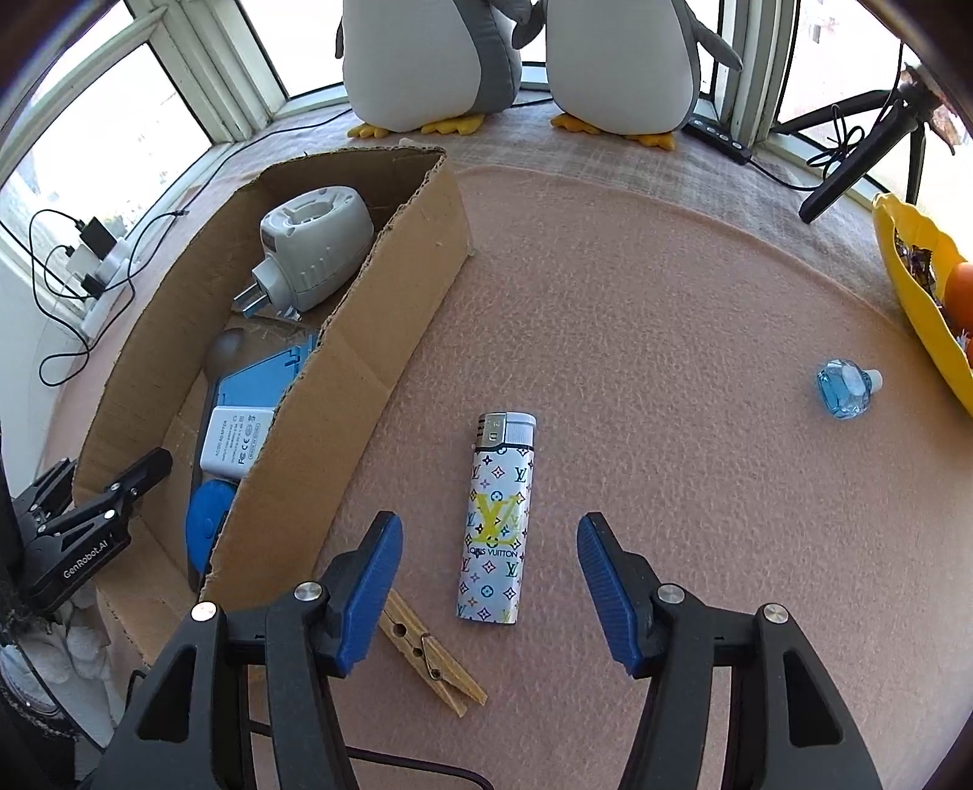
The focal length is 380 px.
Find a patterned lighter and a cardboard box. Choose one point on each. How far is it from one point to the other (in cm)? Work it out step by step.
Patterned lighter: at (491, 574), depth ≈ 12.8 cm
Cardboard box: at (272, 538), depth ≈ 11.1 cm
Gap across the image ≈ 7.7 cm
Depth gap = 12.8 - 11.1 = 1.7 cm
Straight-line distance = sqrt(gap across the image^2 + depth gap^2) = sqrt(7.7^2 + 1.7^2) = 7.9 cm
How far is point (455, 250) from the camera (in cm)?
17.3
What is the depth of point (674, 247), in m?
0.178
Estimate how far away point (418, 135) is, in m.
0.269
